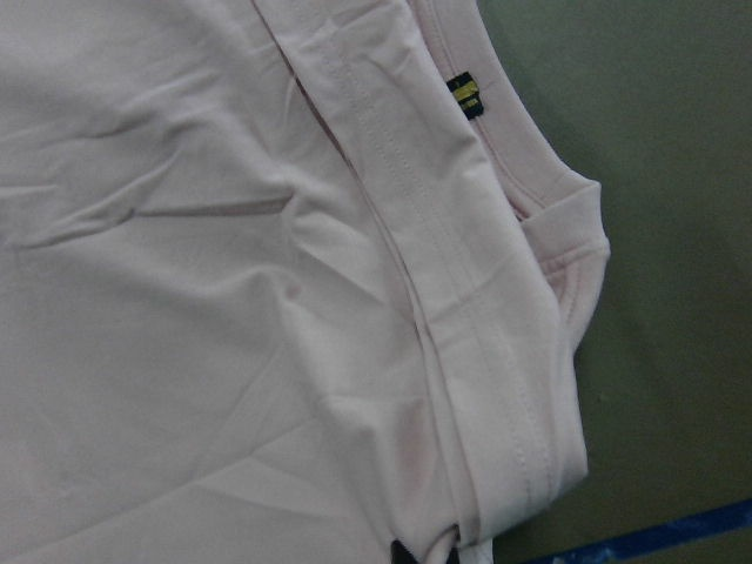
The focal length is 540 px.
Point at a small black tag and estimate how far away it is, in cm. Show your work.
Position in the image: (465, 91)
Edges: (457, 77), (479, 114)
Span in the image = √((479 - 457)² + (114 - 77)²) = 43 px
Actual span ≈ 1.7 cm
Depth = focal length · actual span / span in the image = 540 · 1.7 / 43 = 21.3 cm
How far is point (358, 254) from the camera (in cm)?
21.2
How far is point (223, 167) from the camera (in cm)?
22.2
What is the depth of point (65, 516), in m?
0.231
